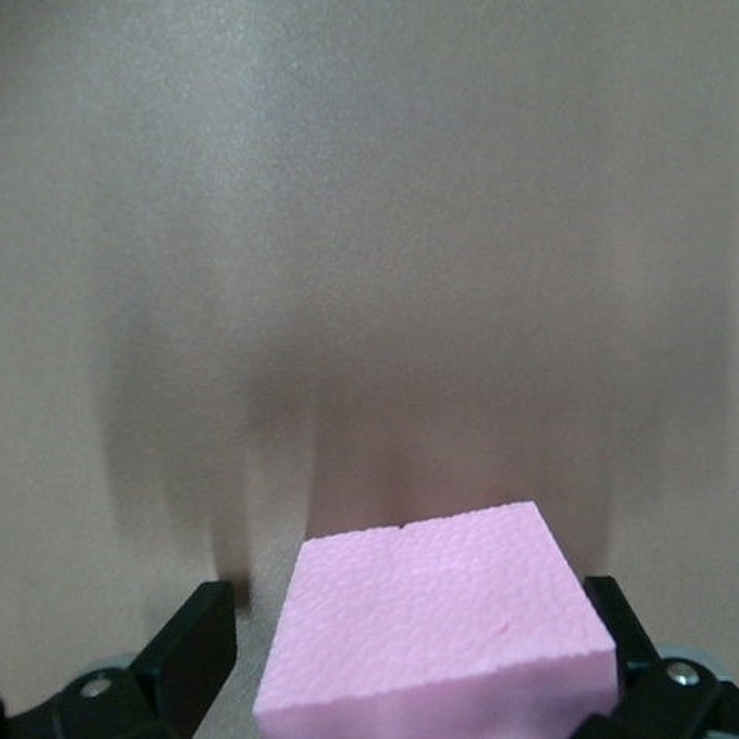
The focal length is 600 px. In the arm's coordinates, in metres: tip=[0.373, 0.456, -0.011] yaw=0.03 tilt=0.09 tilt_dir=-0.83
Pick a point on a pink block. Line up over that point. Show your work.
Pink block: at (433, 624)
Going straight down, the gripper lands at: (409, 588)
Gap right in the picture ≈ 0.005 m
Gap up in the picture ≈ 0.021 m, ignoring height (the point only appears below the landing spot because of the viewpoint)
Picture right, in the arm's axes = (cos(yaw), sin(yaw)) = (cos(0.03), sin(0.03)) = (1.000, 0.030)
Picture up, in the arm's axes = (-sin(yaw), cos(yaw)) = (-0.030, 1.000)
Move = gap right × picture right + gap up × picture up = 0.005 × (1.000, 0.030) + 0.021 × (-0.030, 1.000) = (0.004, 0.021) m
New position = tip + move = (0.373, 0.456) + (0.004, 0.021) = (0.377, 0.477) m
Length of the move = √(0.004² + 0.021²) = 0.021 m
Lined up before the move (within 0.02 m)? 0.021 ≥ 0.02, so no
